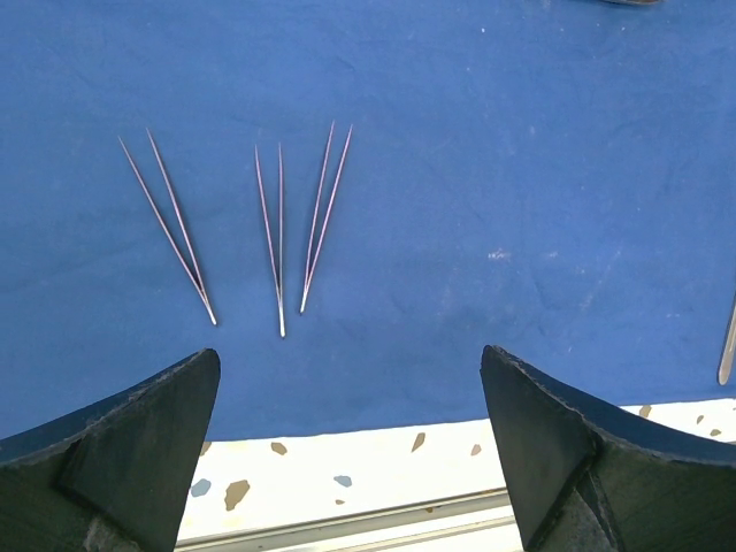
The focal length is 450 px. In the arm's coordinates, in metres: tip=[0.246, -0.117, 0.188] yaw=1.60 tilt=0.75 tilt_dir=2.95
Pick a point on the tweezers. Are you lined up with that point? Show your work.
Tweezers: pixel (196, 276)
Where the gripper would land if it went straight down: (312, 286)
Gap right in the picture ≈ -0.077 m
Gap up in the picture ≈ 0.008 m
Picture right, in the arm's axes = (cos(yaw), sin(yaw)) = (cos(1.60), sin(1.60)) = (-0.029, 1.000)
Picture up, in the arm's axes = (-sin(yaw), cos(yaw)) = (-1.000, -0.029)
Move = gap right * picture right + gap up * picture up = -0.077 * (-0.029, 1.000) + 0.008 * (-1.000, -0.029) = (-0.006, -0.077) m
New position = tip + move = (0.246, -0.117) + (-0.006, -0.077) = (0.240, -0.194) m
Distance to move = sqrt((-0.006)^2 + (-0.077)^2) = 0.077 m
Lined up (within 0.02 m)? 0.077 >= 0.02, so no
